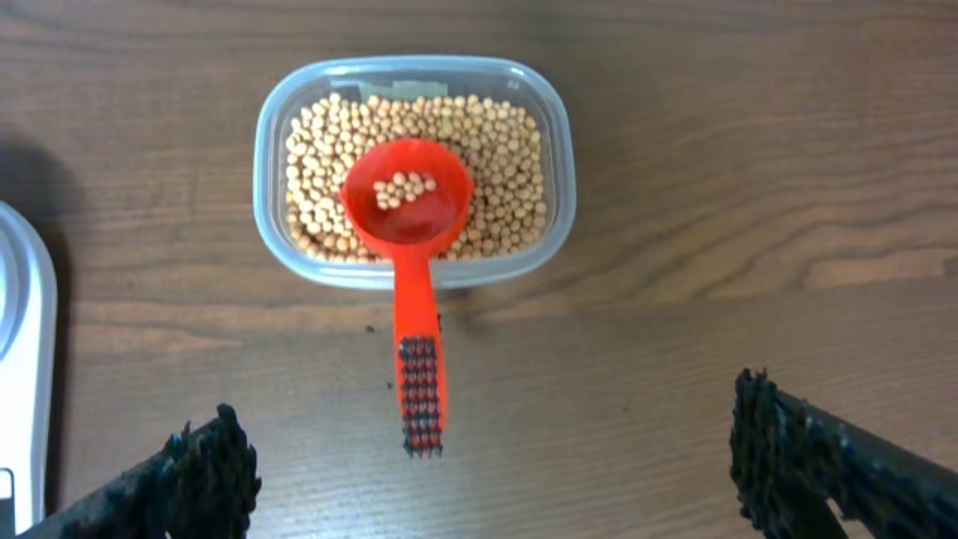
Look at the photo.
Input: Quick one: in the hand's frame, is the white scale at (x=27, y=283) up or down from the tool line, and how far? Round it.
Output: Shift 5 centimeters down.
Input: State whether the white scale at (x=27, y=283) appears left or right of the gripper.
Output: From what I can see, left.
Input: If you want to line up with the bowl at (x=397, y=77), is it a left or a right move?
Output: Hmm, left.
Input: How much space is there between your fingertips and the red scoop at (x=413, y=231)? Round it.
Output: Around 17 centimeters, I'd say.
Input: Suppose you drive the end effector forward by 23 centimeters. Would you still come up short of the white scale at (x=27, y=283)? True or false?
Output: False.
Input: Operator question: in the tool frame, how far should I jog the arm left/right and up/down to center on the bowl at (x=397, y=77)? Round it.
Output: The gripper should go 4 centimeters left and 6 centimeters up.
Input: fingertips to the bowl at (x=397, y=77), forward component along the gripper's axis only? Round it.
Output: 20 centimeters along the approach axis.
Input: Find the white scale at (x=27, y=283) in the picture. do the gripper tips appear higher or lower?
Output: The gripper tips are lower in the picture.
